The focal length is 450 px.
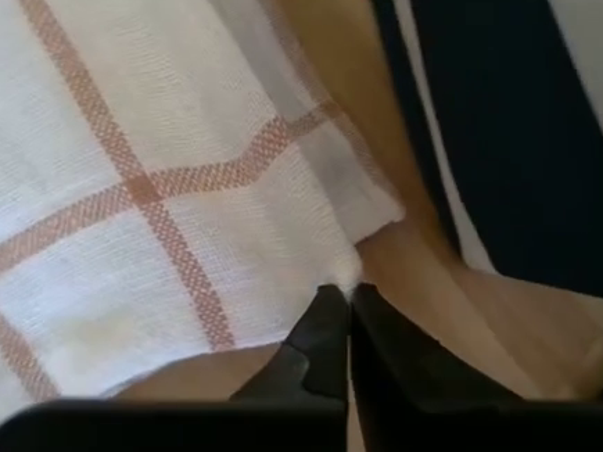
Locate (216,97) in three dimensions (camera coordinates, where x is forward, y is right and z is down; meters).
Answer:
(0.143, -0.027, -0.041)

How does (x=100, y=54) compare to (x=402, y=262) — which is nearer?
(x=100, y=54)

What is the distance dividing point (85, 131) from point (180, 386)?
0.089m

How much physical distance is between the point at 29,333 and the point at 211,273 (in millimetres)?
62

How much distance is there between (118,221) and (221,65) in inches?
2.32

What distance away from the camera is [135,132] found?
141mm

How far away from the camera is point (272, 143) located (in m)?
0.143

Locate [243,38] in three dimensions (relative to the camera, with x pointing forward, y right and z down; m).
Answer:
(0.168, -0.022, -0.070)

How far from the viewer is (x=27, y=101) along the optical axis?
143mm

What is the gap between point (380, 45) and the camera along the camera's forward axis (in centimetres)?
19.3

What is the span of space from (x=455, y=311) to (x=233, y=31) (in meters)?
0.140

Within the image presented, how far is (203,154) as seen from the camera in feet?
0.464

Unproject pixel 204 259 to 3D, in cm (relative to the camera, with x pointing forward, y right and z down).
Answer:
(14.1, -3.0, 1.1)

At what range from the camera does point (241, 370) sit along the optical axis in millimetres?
156

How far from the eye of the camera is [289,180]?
142mm

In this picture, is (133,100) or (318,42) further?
(318,42)

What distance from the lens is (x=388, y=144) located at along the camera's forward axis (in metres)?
0.185

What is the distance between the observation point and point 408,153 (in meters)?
0.187

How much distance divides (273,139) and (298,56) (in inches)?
2.17

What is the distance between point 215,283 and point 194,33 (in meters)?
0.080
